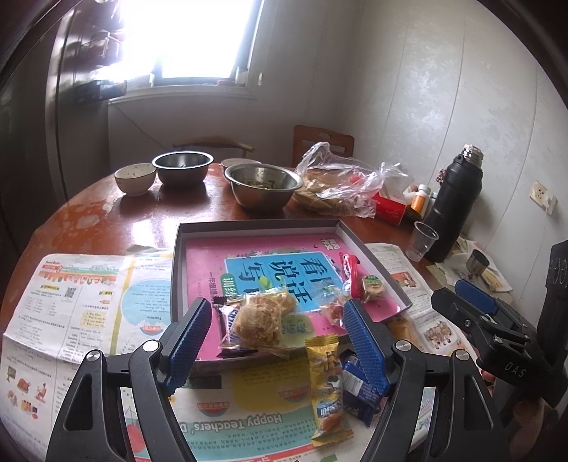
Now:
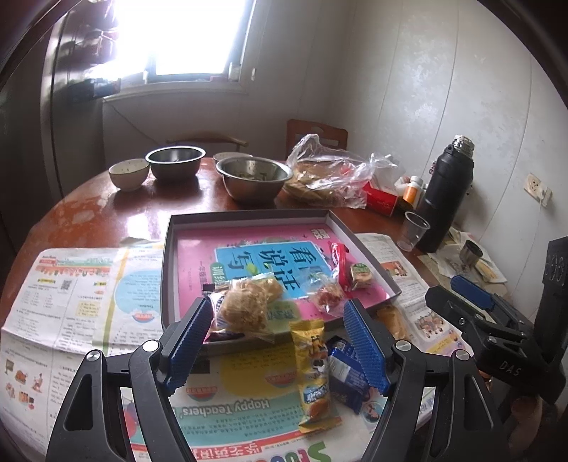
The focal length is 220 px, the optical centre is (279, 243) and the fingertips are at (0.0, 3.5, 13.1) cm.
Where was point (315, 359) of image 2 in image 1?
[329, 374]
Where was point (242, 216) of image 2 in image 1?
[252, 226]
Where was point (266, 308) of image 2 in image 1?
[280, 323]
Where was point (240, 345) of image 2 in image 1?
[253, 361]
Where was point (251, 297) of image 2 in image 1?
[265, 313]
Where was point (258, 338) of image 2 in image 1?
[272, 354]
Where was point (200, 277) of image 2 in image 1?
[210, 288]
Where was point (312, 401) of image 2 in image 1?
[326, 415]
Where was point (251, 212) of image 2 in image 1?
[261, 221]
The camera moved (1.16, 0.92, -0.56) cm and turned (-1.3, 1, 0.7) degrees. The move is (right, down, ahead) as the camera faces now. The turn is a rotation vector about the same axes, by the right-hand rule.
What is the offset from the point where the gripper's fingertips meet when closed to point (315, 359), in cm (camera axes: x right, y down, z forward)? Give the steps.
In image 1: (329, 374)
Lens distortion: too large to triangulate
Estimated depth ≈ 17.8 cm
Right of the camera ≈ 3.2 cm
Down from the camera ≈ 10.5 cm
From the fingertips = (right, down, depth) - fingertips = (3.2, 10.5, 17.8) - (0.0, 3.5, 13.1) = (3.2, 7.0, 4.7) cm
Between the fingers? no
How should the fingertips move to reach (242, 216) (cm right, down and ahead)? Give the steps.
In image 1: (252, 226)
Lens distortion: small
With the camera's turn undone = (252, 226) rotated by (1.3, -1, -0.7) degrees = (248, 221)
Disparity in x = 248 - 242 = 6 px, too small to triangulate
Estimated depth ≈ 37.2 cm
Right of the camera = (x - centre x) * depth / focal length = (242 - 279) * 37.2 / 220 = -6.3 cm
Down from the camera = (y - centre y) * depth / focal length = (216 - 243) * 37.2 / 220 = -4.6 cm
From the fingertips = (right, down, depth) - fingertips = (-6.3, -4.6, 37.2) - (0.0, 3.5, 13.1) = (-6.3, -8.1, 24.1) cm
Between the fingers? no
